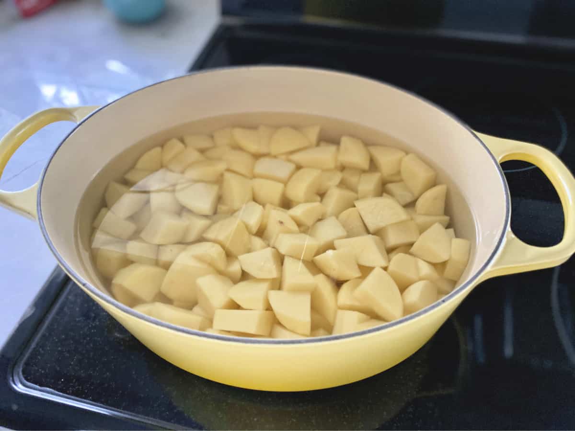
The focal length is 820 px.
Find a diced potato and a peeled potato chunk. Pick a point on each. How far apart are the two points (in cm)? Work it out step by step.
Diced potato: pixel (244, 321), depth ≈ 54.0 cm
Peeled potato chunk: pixel (141, 280), depth ≈ 57.7 cm
Gap across the image ≈ 7.9 cm
Depth gap = 57.7 − 54.0 = 3.7 cm
Total distance = √(gap across the image² + depth gap²) = √(7.9² + 3.7²) = 8.7 cm
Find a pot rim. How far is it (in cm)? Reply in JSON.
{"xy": [278, 341], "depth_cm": 47.7}
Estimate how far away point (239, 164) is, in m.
0.675
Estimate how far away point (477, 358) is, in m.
0.593
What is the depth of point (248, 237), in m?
0.609
